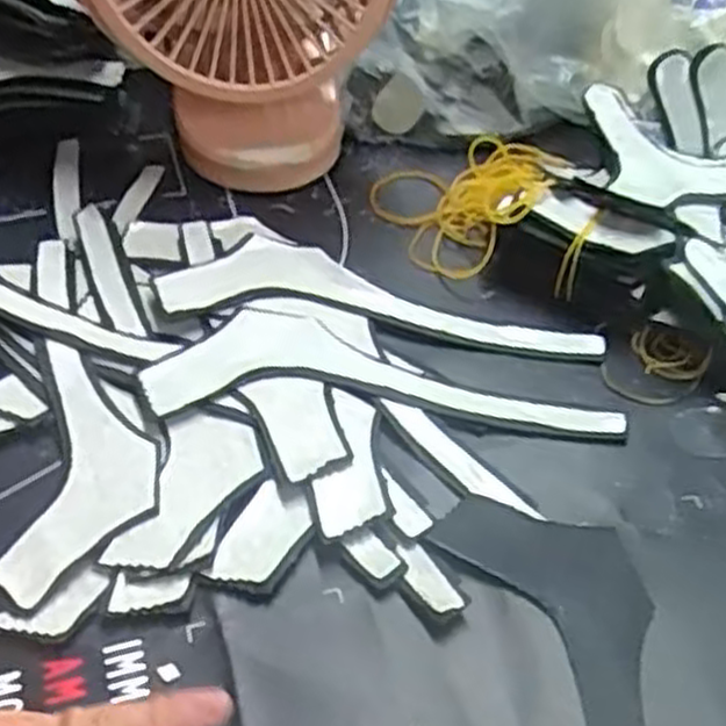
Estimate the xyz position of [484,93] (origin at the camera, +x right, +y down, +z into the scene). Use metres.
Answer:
(0.065, -0.136, 0.489)

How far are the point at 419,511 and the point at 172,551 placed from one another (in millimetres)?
87

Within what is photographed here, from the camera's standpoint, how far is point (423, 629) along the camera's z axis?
0.982 ft

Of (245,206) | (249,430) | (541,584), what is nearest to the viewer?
(541,584)

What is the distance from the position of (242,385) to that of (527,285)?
0.459ft

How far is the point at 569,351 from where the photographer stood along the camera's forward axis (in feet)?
1.266

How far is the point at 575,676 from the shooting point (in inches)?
11.12

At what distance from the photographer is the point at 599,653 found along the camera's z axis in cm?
28.8

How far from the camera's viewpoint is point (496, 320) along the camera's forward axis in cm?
39.8

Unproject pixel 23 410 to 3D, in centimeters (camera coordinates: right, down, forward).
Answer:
(-12.7, 2.1, 36.2)

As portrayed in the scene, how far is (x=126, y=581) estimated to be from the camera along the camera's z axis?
30.7cm

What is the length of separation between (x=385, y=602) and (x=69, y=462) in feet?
0.417

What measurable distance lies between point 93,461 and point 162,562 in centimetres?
5.0

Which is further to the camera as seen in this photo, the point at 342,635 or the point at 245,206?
the point at 245,206

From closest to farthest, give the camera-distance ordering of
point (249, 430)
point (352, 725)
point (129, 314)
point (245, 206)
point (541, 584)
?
point (352, 725) → point (541, 584) → point (249, 430) → point (129, 314) → point (245, 206)

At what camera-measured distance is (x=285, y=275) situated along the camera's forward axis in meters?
0.408

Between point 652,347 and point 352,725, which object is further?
point 652,347

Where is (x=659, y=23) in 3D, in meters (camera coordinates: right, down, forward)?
(0.149, -0.166, 0.467)

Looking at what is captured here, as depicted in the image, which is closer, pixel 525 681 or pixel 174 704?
pixel 174 704

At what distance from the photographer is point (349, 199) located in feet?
1.517

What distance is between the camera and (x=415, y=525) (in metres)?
0.321

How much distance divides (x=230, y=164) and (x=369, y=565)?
23.0 centimetres

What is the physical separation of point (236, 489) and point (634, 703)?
0.158 m
